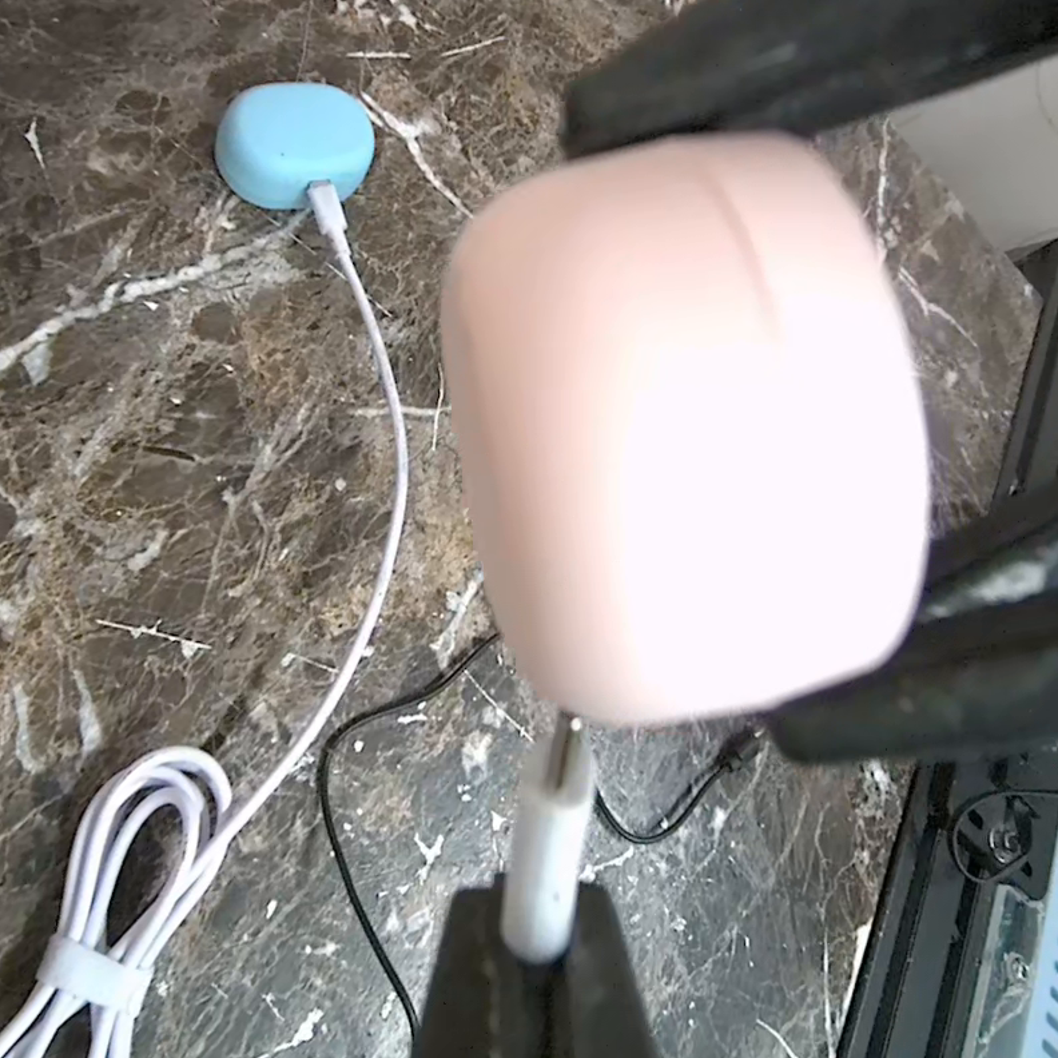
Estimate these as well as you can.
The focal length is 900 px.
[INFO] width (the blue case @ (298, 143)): 59 mm
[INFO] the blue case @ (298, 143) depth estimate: 334 mm
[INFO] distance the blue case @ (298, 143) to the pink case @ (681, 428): 311 mm
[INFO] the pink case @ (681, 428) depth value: 54 mm
